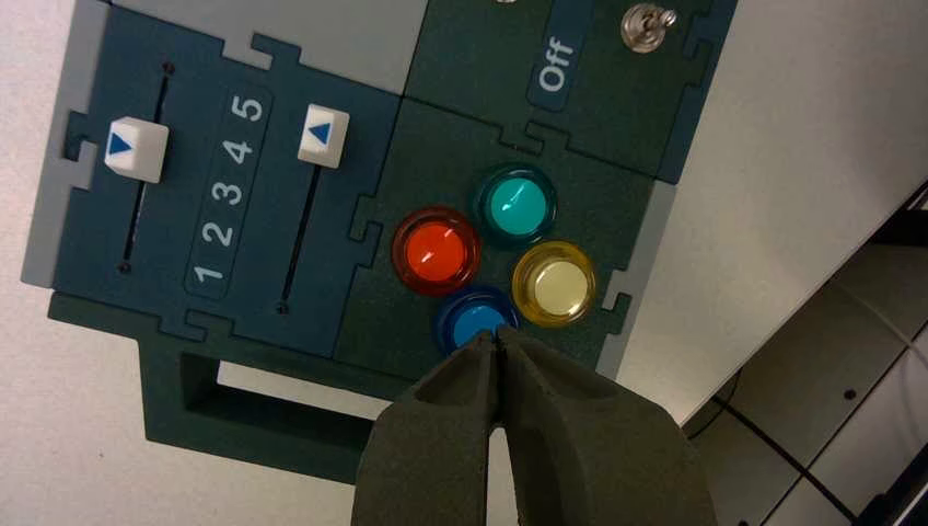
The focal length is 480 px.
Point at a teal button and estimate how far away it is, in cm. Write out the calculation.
Position in the image: (517, 199)
Opposite edges: (490, 206), (547, 206)
Size in pixels = 547 - 490 = 57 px
Actual size ≈ 2.1 cm
Depth = focal length · actual size / size in pixels = 480 · 2.1 / 57 = 17.7 cm
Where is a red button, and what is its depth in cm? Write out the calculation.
Position in the image: (436, 241)
Opposite edges: (436, 207), (436, 295)
Size in pixels = 295 - 207 = 88 px
Actual size ≈ 3.2 cm
Depth = focal length · actual size / size in pixels = 480 · 3.2 / 88 = 17.5 cm
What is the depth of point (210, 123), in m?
0.163
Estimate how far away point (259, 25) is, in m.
0.161
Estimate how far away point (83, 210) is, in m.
0.162
